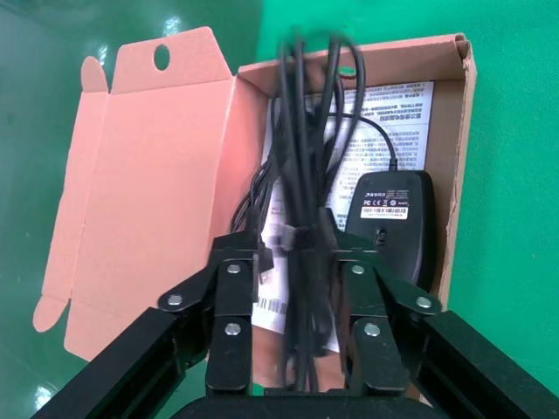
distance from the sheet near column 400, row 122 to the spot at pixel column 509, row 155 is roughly 7.0 cm
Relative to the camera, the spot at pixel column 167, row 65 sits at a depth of 34.2 cm.
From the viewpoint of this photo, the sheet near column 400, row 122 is 26.6 cm away.
